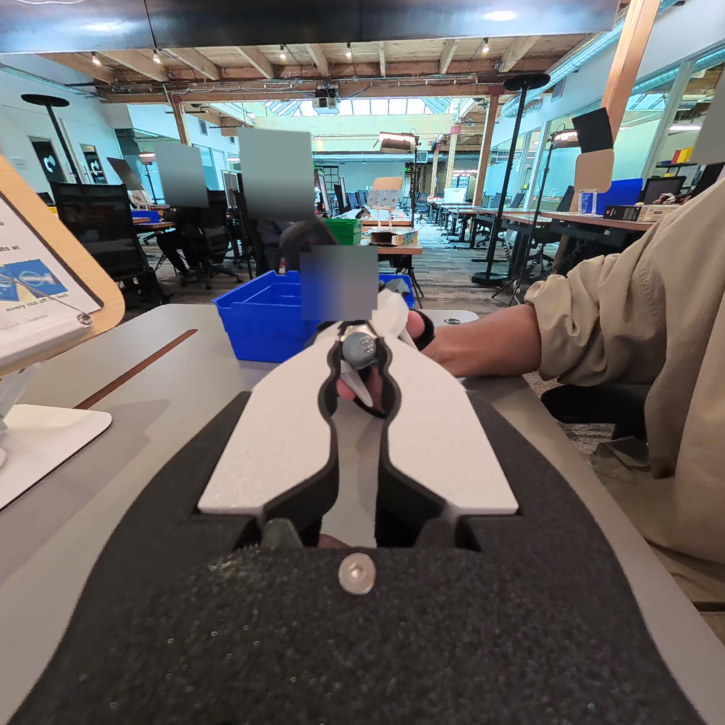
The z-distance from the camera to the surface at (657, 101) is 376 centimetres.
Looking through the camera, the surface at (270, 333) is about 45 centimetres away.
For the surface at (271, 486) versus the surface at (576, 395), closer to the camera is the surface at (271, 486).
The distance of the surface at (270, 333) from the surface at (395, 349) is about 37 centimetres.
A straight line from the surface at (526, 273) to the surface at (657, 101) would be 298 centimetres long.
